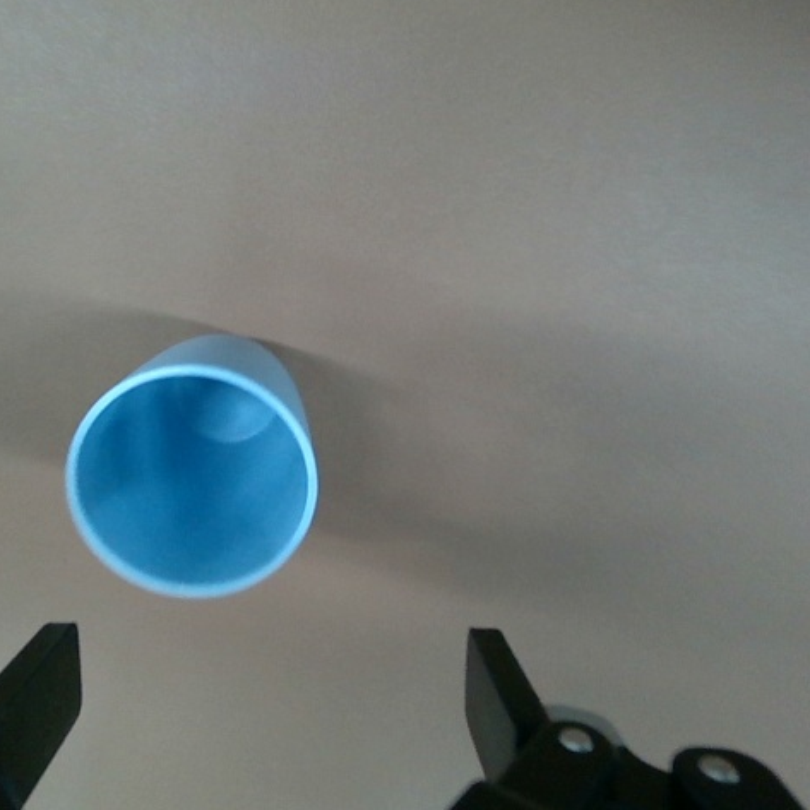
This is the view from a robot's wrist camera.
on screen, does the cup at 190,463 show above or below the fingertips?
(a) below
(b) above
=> b
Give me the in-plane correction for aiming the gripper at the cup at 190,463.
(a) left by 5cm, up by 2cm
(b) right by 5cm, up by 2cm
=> a
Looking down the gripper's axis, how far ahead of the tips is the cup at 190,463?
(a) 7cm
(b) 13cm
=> b
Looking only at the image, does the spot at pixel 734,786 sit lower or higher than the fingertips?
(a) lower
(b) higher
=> a
